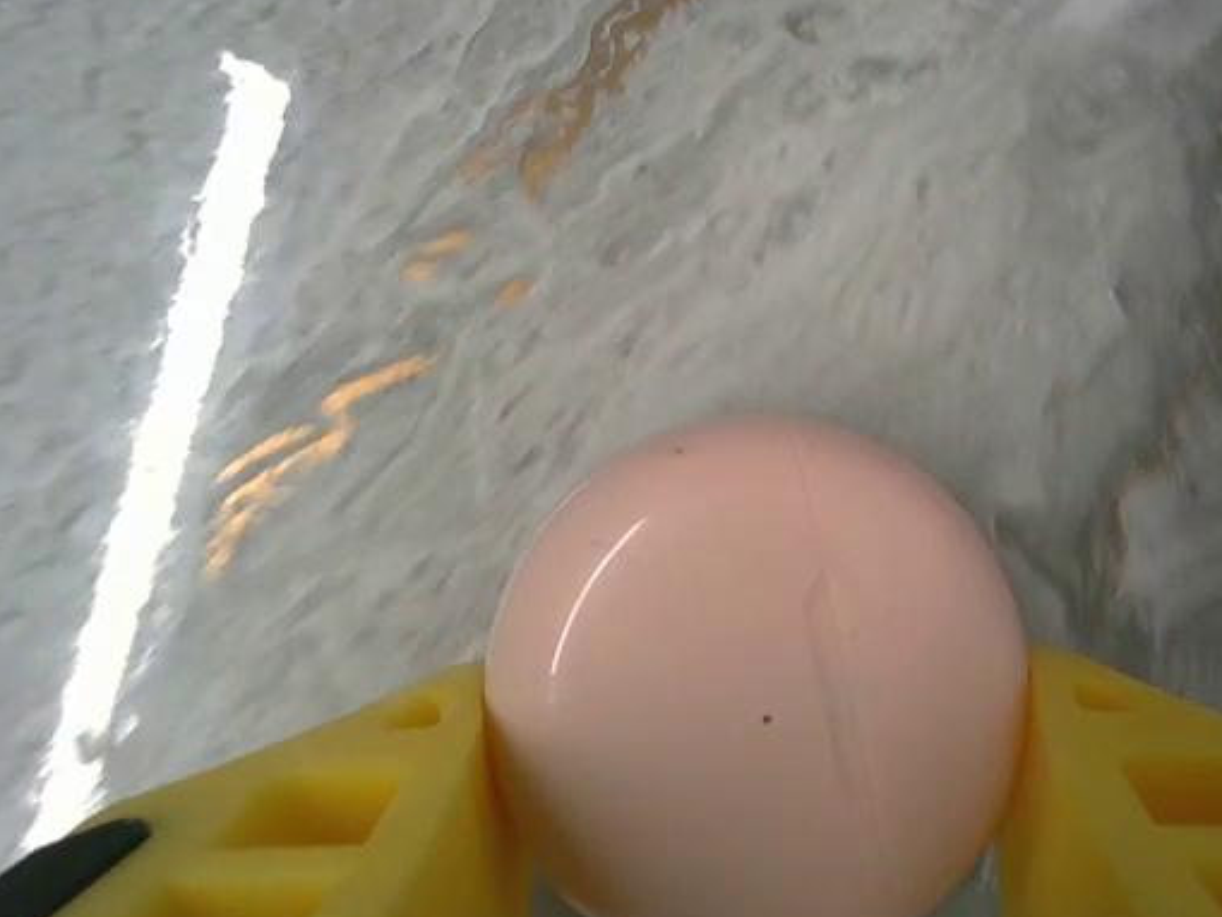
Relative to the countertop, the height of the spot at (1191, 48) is 0 cm.
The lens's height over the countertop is 11 cm.
